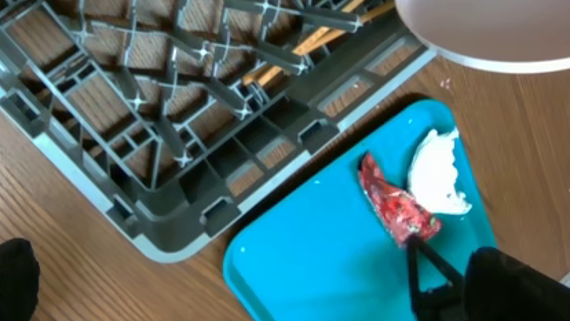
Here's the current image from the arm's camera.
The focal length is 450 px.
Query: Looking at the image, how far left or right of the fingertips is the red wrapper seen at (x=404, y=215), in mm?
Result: 168 millimeters right
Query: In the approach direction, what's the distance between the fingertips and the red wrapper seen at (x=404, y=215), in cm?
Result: About 32.3 centimeters
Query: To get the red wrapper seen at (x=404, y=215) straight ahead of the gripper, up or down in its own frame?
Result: Down
